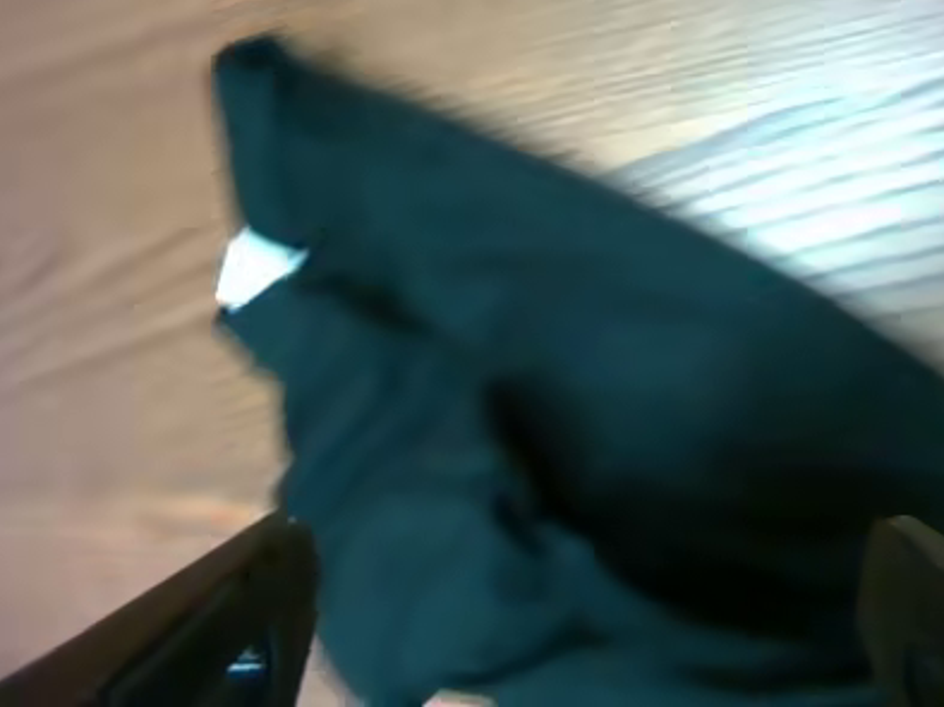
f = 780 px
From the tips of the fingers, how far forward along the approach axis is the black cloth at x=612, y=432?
Close to 16.0 cm.

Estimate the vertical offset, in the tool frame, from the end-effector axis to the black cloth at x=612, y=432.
Move the gripper 9.8 cm down.

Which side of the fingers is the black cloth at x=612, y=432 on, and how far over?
About 0.8 cm to the right, I think.

